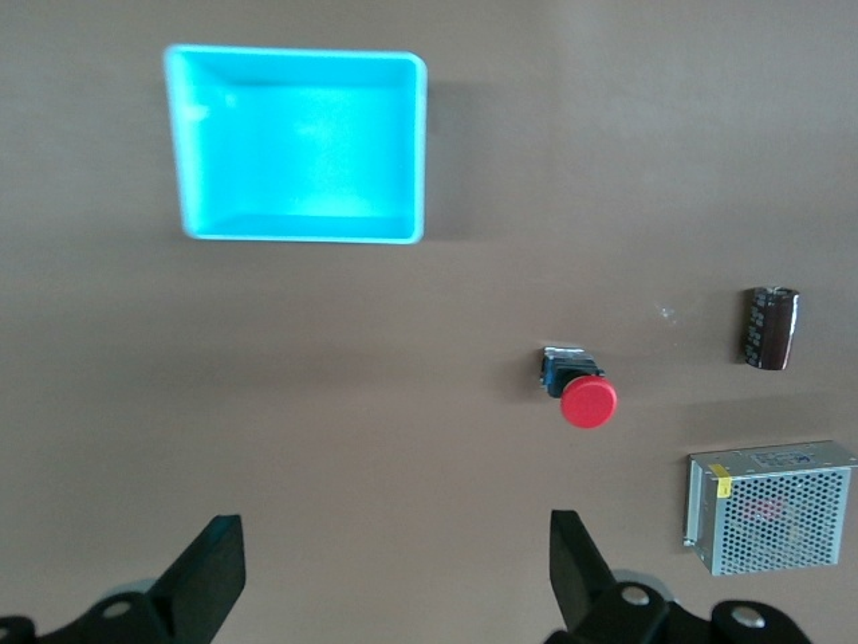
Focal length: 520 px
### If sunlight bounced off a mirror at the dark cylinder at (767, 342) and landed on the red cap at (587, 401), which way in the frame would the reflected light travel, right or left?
Left

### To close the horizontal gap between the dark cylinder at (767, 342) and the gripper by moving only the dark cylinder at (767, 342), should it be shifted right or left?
Left

